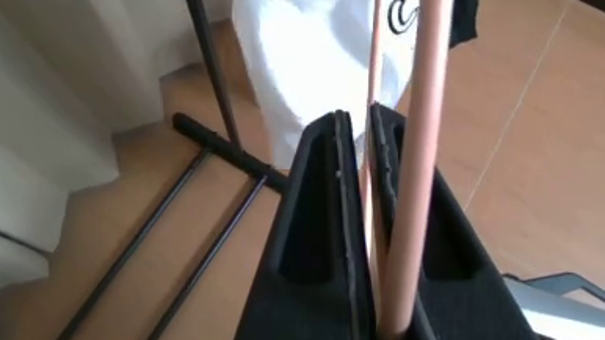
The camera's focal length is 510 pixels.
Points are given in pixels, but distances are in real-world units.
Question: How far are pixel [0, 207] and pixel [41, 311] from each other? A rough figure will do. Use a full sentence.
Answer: The direct distance between pixel [0, 207] and pixel [41, 311] works out to 32 cm.

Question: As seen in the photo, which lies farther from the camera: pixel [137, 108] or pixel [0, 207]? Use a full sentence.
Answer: Ranking pixel [137, 108] and pixel [0, 207] by depth, the farther comes out as pixel [137, 108].

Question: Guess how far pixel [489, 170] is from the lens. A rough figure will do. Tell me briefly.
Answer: Pixel [489, 170] is at a depth of 128 cm.

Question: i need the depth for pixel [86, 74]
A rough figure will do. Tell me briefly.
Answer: Measured from the camera, pixel [86, 74] is 102 cm away.

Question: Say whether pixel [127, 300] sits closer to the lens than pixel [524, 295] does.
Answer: no

